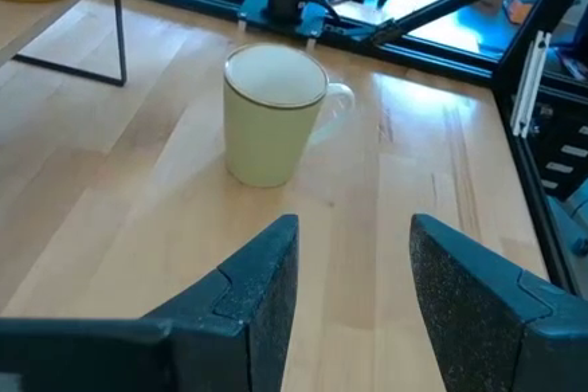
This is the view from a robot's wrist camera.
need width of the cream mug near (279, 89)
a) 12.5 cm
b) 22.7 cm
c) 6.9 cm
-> a)
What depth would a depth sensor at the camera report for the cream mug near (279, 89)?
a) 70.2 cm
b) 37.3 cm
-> b)
